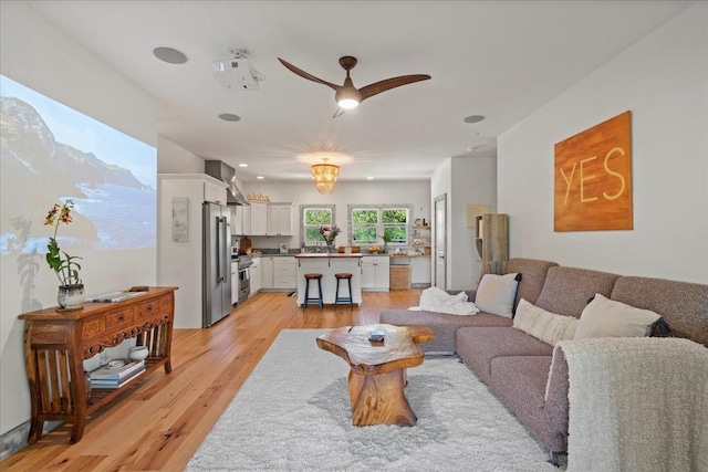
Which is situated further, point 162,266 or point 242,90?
point 162,266

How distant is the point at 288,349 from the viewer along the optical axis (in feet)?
13.0

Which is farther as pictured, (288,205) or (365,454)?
(288,205)

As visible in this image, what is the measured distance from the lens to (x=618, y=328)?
2018mm

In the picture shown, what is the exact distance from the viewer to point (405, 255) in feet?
27.9

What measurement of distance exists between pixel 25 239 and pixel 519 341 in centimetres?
364

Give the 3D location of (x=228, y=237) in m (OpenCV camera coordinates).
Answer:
(-2.12, 0.02, 5.81)

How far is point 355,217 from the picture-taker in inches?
358

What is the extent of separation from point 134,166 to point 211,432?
2550 millimetres

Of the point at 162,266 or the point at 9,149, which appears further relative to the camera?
the point at 162,266

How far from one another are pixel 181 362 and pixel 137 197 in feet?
5.87

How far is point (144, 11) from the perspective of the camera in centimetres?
225

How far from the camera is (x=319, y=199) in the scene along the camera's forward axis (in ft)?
29.7

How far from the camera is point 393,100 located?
3717 mm

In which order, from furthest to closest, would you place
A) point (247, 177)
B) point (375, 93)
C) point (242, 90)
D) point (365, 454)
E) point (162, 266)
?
point (247, 177) > point (162, 266) > point (242, 90) > point (375, 93) > point (365, 454)

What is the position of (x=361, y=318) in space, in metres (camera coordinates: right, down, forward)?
(0.12, 1.33, 5.53)

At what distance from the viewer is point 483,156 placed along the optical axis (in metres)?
6.36

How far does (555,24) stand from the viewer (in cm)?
239

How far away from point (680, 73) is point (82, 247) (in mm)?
4426

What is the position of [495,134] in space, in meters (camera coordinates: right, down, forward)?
(2.04, -1.47, 4.96)

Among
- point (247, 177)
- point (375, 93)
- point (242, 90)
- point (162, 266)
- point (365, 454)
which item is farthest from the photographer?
point (247, 177)

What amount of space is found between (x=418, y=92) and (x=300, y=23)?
5.03ft

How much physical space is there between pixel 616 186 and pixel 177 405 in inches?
154
